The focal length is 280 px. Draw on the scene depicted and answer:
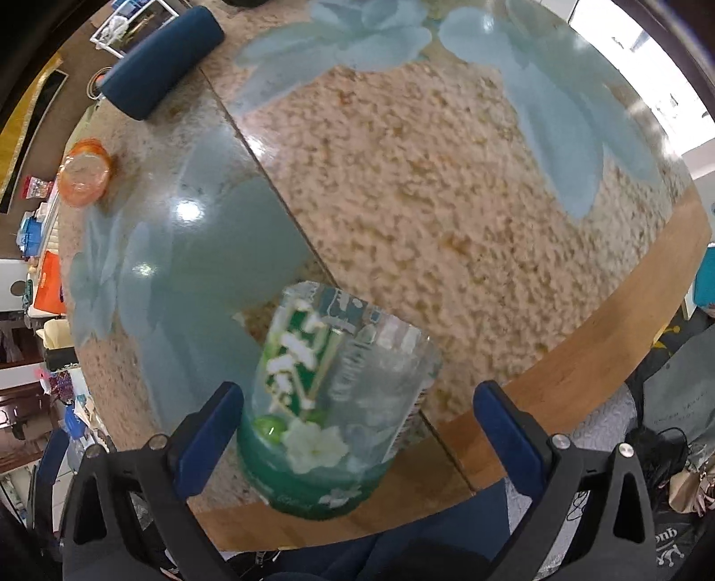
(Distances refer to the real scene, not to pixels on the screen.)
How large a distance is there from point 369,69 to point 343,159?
0.072m

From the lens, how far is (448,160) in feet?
0.391

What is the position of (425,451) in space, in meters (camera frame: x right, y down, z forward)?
(0.034, 0.077, 0.127)

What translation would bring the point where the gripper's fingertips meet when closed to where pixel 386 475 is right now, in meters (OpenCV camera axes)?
(0.014, 0.059, 0.002)

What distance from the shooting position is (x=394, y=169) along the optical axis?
0.124 metres

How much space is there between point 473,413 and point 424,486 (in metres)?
0.058

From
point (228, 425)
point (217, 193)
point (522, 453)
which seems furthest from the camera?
point (217, 193)

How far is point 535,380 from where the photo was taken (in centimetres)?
11.6

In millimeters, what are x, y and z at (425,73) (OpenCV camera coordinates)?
(39, -139, 118)

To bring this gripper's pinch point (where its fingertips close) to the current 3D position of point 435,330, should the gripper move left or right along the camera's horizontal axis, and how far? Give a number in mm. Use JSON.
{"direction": "right", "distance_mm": 34}

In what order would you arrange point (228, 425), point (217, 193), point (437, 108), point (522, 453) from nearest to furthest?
point (522, 453), point (228, 425), point (437, 108), point (217, 193)

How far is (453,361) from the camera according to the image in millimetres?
123

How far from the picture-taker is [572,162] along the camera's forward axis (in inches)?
4.17

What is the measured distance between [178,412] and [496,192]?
24.3cm

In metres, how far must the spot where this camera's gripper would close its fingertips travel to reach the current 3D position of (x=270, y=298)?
0.063

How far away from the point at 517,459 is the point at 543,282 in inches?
3.35

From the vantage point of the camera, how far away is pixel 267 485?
0.255 ft

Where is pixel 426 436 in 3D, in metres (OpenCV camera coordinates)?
(0.034, 0.068, 0.127)

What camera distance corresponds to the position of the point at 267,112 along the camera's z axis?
0.135 meters

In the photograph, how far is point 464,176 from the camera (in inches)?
4.66

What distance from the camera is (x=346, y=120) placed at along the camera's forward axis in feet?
0.416

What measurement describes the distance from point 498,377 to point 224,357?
15.0 cm

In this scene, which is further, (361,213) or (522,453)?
(361,213)

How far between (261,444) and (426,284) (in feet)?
0.316

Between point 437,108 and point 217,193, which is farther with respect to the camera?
point 217,193

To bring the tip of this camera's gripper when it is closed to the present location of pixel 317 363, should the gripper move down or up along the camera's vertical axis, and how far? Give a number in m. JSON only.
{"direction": "up", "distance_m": 0.020}

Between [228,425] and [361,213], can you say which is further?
[361,213]
